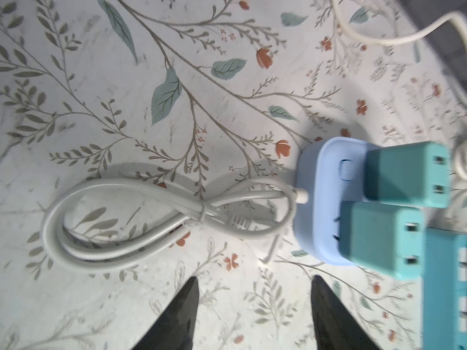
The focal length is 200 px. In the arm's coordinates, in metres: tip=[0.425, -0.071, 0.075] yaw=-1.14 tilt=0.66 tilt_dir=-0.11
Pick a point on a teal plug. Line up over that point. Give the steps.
Teal plug: at (406, 170)
Where the gripper would land: (222, 253)
Error right in the image ≈ 0.114 m
Error up in the image ≈ 0.058 m
Image right, in the arm's axes = (cos(yaw), sin(yaw)) = (cos(-1.14), sin(-1.14)) = (0.418, -0.909)
Image up, in the arm's axes = (-sin(yaw), cos(yaw)) = (0.909, 0.418)
Move = error right · image right + error up · image up = 0.114 · (0.418, -0.909) + 0.058 · (0.909, 0.418) = (0.100, -0.079) m
Target = tip + move = (0.425, -0.071) + (0.100, -0.079) = (0.525, -0.150) m
Distance to move = √(0.100² + (-0.079)²) = 0.127 m
Lined up before the move (within 0.02 m)? 0.127 ≥ 0.02, so no
